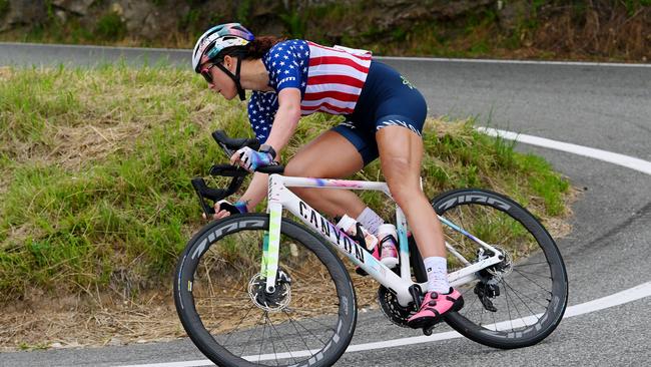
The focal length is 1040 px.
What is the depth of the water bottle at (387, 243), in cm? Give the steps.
Endpoints: (386, 223), (390, 268)
True size ≈ 23.3 cm
Size in pixels = √((390 − 386)² + (268 − 223)²) = 45 px
Depth = focal length × true size / size in pixels = 1040 × 23.3 / 45 = 538.5 cm
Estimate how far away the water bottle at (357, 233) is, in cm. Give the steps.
Endpoints: (336, 218), (378, 251)
True size ≈ 27.4 cm
Size in pixels = √((378 − 336)² + (251 − 218)²) = 53 px
Depth = focal length × true size / size in pixels = 1040 × 27.4 / 53 = 537.7 cm
